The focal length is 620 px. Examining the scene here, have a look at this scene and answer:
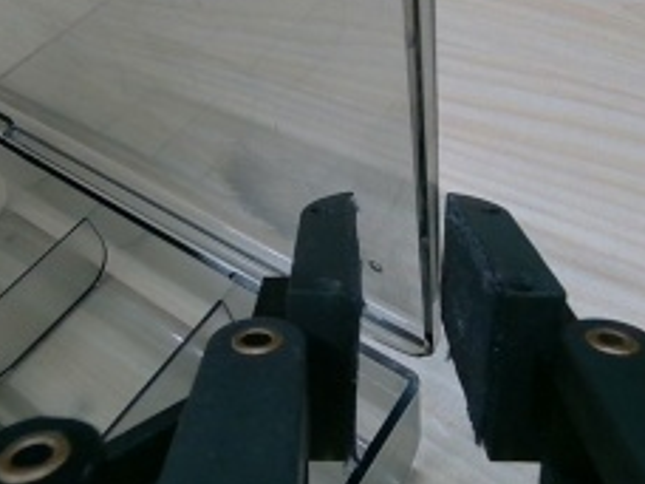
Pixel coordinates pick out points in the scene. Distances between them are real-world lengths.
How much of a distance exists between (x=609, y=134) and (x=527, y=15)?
3.13 inches

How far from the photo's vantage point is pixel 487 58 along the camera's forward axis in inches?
9.93

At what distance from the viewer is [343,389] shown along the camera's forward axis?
0.255ft

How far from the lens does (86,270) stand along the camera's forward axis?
0.210 meters

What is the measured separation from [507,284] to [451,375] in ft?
0.338

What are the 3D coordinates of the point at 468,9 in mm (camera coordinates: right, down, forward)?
(67, -107, 275)

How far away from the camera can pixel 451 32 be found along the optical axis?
0.266 m

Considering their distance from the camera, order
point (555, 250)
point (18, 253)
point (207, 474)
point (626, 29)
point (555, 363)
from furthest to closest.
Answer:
point (626, 29)
point (18, 253)
point (555, 250)
point (555, 363)
point (207, 474)

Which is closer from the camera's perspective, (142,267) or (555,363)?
(555,363)

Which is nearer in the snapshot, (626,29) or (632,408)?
(632,408)

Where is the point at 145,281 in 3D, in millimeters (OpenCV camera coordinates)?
(-57, 13, 204)

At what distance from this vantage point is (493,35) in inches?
10.28

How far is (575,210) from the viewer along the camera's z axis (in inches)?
7.88

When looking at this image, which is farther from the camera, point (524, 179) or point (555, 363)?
point (524, 179)

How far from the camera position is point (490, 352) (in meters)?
0.078

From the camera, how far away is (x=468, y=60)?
25.3 cm

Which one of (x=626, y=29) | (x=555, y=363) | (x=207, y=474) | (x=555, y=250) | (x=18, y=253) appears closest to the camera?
(x=207, y=474)

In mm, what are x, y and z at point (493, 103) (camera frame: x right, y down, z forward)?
(67, -54, 236)

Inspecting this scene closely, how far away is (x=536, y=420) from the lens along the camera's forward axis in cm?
8.0

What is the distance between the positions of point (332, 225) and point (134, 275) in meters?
0.130

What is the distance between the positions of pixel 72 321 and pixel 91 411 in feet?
0.111

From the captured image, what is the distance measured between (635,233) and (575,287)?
2.9 cm

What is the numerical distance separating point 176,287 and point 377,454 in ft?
0.317
